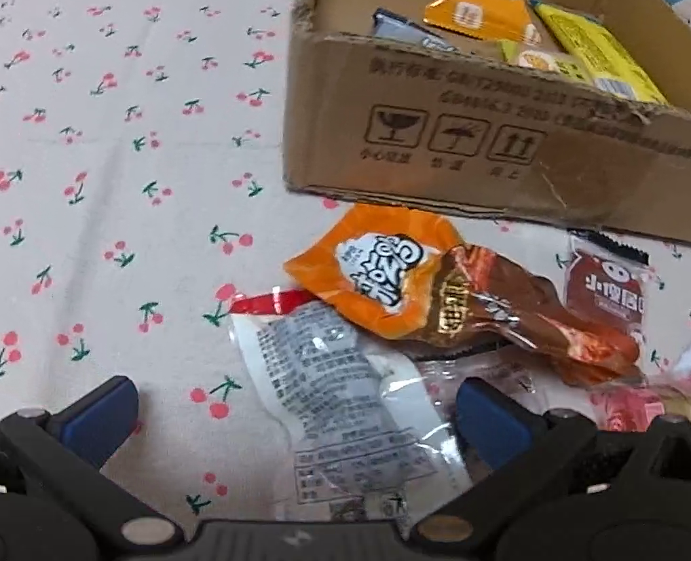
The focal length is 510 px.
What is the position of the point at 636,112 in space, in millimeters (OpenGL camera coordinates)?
(112, 62, -161)

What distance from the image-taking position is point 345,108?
16.7 centimetres

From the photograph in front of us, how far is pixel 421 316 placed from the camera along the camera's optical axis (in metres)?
0.166

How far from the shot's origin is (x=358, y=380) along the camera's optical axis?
0.492 feet

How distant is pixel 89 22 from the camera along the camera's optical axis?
0.846 feet

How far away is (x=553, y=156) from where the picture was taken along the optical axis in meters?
0.184

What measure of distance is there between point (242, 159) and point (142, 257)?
64 mm

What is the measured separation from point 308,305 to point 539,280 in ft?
0.292

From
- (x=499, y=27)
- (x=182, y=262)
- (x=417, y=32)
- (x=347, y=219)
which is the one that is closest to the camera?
(x=182, y=262)

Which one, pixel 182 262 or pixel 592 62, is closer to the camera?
pixel 182 262

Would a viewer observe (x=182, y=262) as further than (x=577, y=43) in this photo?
No

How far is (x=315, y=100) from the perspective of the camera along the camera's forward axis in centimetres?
16.3

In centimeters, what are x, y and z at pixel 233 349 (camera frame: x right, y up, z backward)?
(-3.8, -2.4, -17.0)

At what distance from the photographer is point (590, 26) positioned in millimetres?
307

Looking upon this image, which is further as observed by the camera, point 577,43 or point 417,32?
point 577,43

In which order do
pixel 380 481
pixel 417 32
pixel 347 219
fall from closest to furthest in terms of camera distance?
pixel 380 481 → pixel 347 219 → pixel 417 32

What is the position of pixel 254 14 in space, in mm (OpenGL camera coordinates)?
(-54, 166, -280)

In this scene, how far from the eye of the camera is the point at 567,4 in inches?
13.84

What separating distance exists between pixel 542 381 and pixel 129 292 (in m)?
0.157

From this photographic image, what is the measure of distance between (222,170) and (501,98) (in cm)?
11.9

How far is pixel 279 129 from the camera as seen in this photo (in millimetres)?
228

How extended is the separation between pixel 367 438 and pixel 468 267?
0.072 metres

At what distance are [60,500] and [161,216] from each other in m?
0.145
